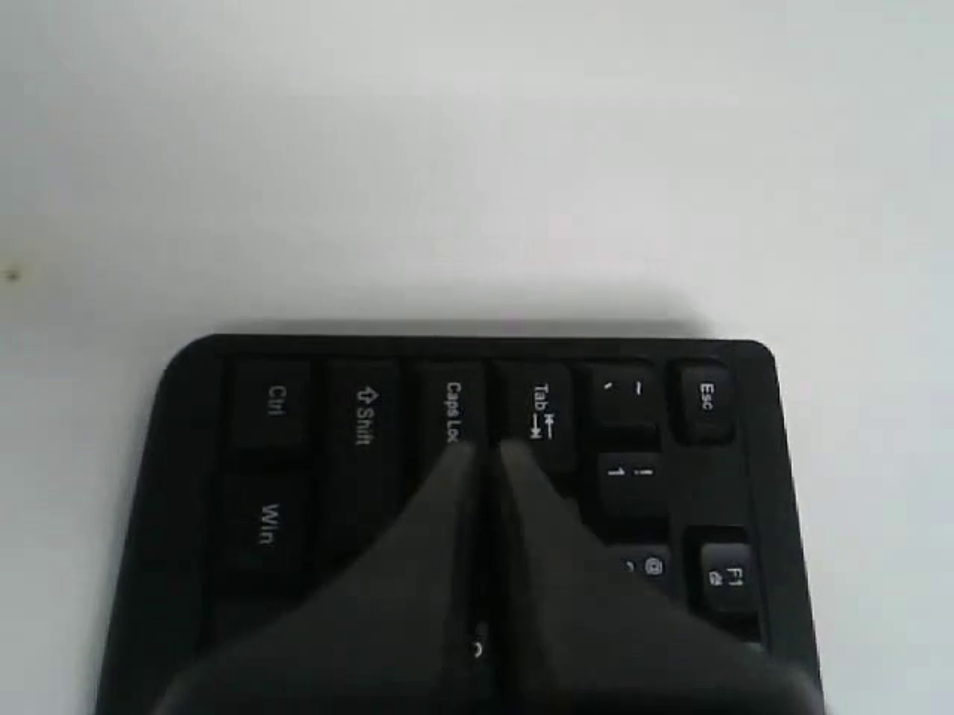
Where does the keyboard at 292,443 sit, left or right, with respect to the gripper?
Left, that's it.
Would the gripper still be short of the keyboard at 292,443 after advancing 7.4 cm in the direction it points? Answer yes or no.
No
